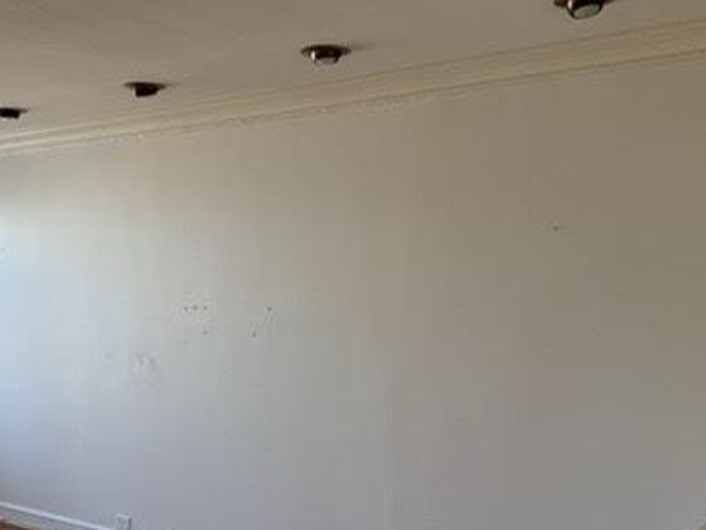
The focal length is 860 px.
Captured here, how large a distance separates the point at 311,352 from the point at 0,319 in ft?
8.07

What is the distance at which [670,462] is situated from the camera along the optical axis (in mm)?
3275

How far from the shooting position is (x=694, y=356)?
3220mm

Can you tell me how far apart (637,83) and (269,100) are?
1.71m

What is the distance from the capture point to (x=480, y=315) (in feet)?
12.0

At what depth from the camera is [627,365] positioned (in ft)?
11.0

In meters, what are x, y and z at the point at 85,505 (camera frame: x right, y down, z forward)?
(-1.61, 1.45, 5.03)

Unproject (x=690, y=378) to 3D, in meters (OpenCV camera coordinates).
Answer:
(1.25, 0.42, 3.23)

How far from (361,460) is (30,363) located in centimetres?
246

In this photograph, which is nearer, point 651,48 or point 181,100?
point 651,48

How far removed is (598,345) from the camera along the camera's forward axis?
3413 millimetres

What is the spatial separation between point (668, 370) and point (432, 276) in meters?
1.04

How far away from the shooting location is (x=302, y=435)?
416cm

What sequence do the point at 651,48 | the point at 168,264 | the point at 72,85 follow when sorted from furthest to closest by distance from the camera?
the point at 168,264, the point at 72,85, the point at 651,48

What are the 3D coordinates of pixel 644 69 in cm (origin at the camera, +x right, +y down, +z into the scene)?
(109, -73, 333)

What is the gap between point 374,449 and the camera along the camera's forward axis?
394cm

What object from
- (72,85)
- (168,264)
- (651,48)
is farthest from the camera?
(168,264)

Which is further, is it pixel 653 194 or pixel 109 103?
pixel 109 103

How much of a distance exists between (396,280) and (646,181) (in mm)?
1138

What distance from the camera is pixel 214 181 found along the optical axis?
4.46m

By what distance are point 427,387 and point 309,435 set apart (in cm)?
70

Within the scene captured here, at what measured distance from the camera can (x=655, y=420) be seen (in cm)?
330

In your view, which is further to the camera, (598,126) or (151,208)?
(151,208)
